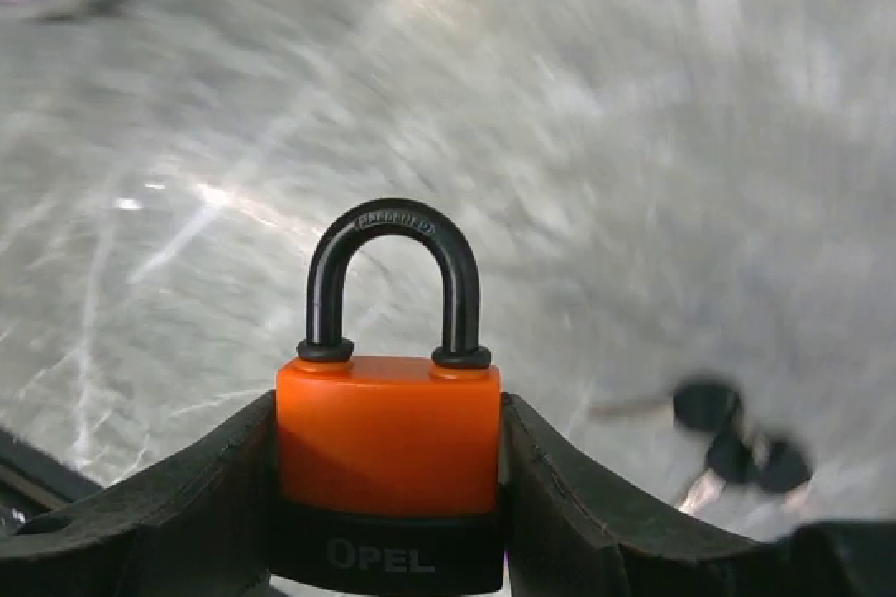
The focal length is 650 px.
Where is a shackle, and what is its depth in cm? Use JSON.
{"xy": [382, 217], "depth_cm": 11.6}
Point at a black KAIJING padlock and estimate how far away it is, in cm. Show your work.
Position in the image: (387, 506)
Edges: (386, 596), (397, 200)
Span in pixels = √((397 - 386)² + (596 - 200)²) = 396 px
Physical span ≈ 7.1 cm
Distance = focal length · physical span / span in pixels = 650 · 7.1 / 396 = 11.7 cm
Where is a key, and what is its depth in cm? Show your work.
Position in the image: (703, 404)
Edges: (597, 405), (743, 405)
Span in pixels = 743 - 597 = 146 px
Physical span ≈ 5.1 cm
Distance = focal length · physical span / span in pixels = 650 · 5.1 / 146 = 22.7 cm
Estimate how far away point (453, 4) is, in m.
0.221
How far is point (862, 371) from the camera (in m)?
0.224
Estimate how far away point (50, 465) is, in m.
0.314
